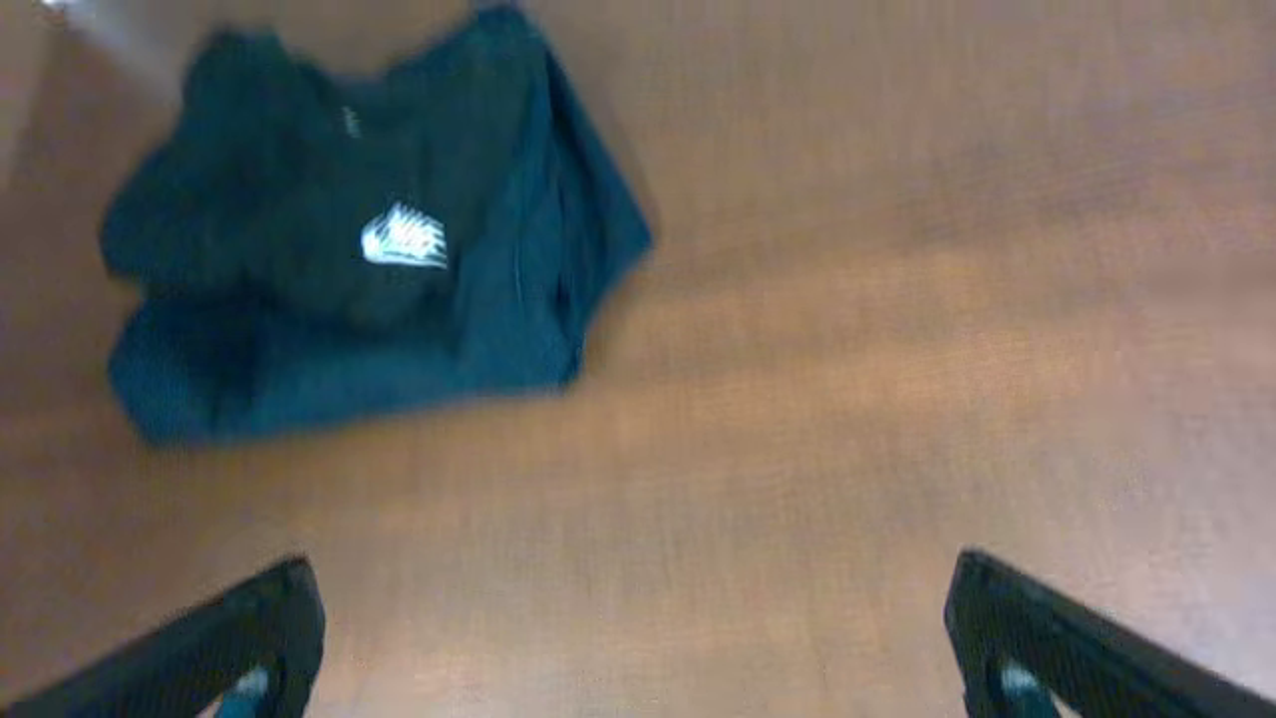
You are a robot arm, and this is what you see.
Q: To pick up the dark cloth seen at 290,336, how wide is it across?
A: 25.5 cm
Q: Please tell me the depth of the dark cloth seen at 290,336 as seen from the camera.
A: 33.1 cm
